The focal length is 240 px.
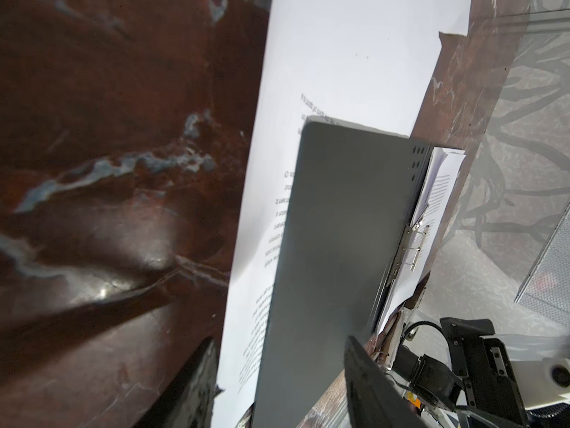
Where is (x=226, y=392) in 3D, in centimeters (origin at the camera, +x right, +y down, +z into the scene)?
(-3.7, 10.4, 14.9)

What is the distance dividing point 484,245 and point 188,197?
89.5cm

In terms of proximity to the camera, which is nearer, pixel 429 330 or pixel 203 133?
pixel 203 133

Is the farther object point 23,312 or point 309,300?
point 309,300

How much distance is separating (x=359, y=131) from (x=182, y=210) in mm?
121

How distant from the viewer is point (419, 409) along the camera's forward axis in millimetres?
560

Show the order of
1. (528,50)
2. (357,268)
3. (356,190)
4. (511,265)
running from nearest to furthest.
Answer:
(356,190) → (357,268) → (528,50) → (511,265)

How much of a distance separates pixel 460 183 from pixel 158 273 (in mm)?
729

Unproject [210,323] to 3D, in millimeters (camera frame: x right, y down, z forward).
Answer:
(-37, 51, 119)

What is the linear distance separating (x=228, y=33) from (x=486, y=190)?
86.1 centimetres

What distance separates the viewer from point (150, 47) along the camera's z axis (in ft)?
0.215

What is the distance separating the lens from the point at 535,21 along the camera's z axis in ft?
1.873

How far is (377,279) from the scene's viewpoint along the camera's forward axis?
1.068ft

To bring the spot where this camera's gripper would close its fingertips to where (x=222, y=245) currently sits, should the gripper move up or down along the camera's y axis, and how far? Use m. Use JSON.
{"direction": "up", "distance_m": 0.037}

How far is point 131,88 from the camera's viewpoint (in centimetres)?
6.6

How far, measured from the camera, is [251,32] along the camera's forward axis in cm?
8.5

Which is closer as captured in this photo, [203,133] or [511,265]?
[203,133]

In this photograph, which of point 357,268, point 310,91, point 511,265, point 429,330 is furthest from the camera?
point 429,330

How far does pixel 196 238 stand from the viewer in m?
0.097

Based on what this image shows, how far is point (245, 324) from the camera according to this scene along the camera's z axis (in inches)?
5.52

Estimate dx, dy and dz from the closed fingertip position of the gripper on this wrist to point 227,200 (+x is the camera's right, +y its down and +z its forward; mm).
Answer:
(-22, -56, 8)

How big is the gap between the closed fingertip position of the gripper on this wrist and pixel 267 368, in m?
0.101

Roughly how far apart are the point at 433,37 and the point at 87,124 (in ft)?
0.808

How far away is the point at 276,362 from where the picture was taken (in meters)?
0.184

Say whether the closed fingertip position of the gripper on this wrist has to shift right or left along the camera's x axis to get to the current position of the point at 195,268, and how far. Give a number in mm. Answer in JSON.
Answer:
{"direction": "left", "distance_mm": 36}

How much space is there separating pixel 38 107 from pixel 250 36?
0.066 m

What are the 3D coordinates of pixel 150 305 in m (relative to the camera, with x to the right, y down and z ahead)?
(-0.052, 0.033, 0.092)
